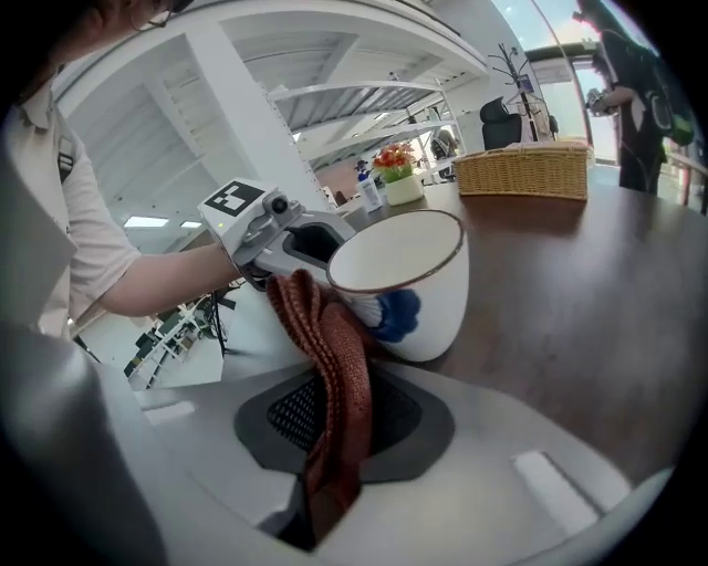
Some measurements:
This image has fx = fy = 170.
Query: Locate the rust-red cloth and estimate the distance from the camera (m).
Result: [332, 365], 0.085 m
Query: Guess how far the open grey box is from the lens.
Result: Not visible
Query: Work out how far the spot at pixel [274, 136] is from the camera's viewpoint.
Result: About 0.673 m
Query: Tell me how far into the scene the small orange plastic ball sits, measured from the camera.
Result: Not in the image
